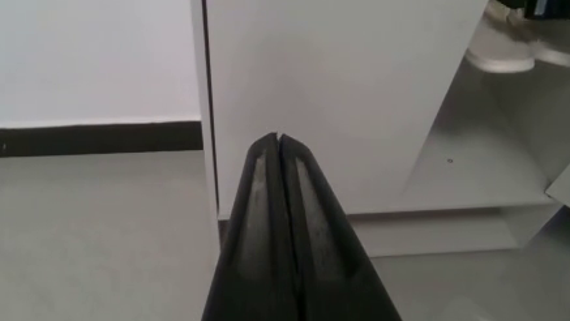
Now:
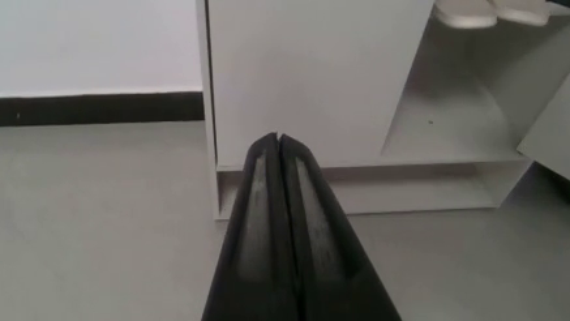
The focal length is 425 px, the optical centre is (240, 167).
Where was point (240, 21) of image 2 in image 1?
[245, 69]
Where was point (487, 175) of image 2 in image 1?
[510, 215]
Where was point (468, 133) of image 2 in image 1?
[493, 173]
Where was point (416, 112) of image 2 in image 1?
[436, 150]
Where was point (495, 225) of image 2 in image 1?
[518, 269]
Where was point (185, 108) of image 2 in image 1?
[184, 139]
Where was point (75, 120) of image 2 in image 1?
[65, 151]
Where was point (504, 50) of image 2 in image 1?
[531, 82]
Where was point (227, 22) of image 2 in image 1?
[230, 71]
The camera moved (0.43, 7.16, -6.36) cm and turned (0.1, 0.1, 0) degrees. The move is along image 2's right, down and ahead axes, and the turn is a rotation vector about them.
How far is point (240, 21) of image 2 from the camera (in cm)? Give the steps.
In image 1: (245, 69)
Lens distortion: small
Without the rotation = (245, 69) rotated by (-0.1, -0.1, 0) degrees = (244, 70)
Disparity in y = 70 - 21 = 49 px
Pixels from centre = 70 - 167 = -97 px
Depth = (focal length · move down - pixels from centre · move ahead) / disparity = (425 · 7.16 - (-97) · (-6.36)) / 49 = (3043 - 616.92) / 49 = 2426.08 / 49 = 49.5 cm
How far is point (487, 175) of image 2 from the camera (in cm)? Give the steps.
In image 1: (510, 215)
Lens distortion: small
Without the rotation = (510, 215) rotated by (-0.1, -0.1, 0) degrees = (509, 216)
Disparity in y = 216 - 175 = 41 px
Pixels from centre = 216 - 167 = 49 px
Depth = (focal length · move down - pixels from centre · move ahead) / disparity = (425 · 7.16 - 49 · (-6.36)) / 41 = (3043 - (-311.64)) / 41 = 3354.64 / 41 = 81.8 cm
